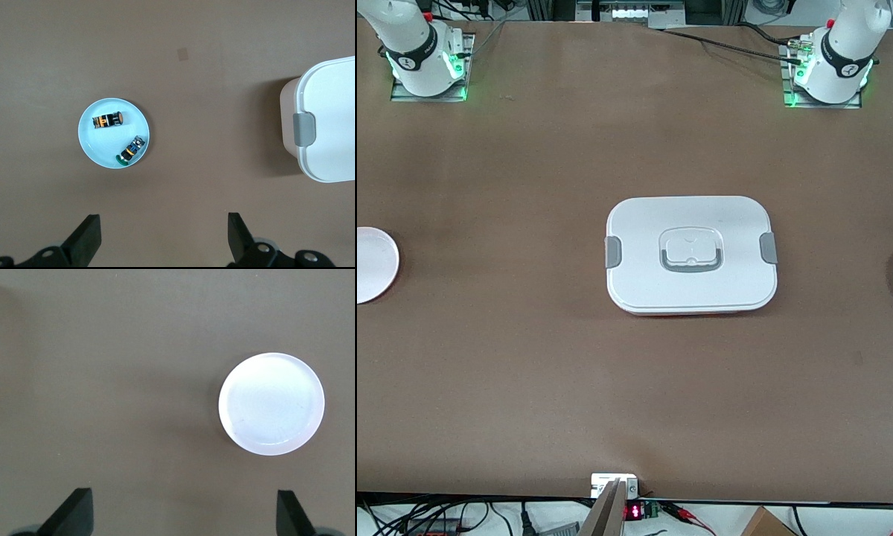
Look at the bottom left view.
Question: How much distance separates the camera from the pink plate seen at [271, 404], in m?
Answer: 0.563

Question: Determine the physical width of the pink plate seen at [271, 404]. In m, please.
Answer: 0.188

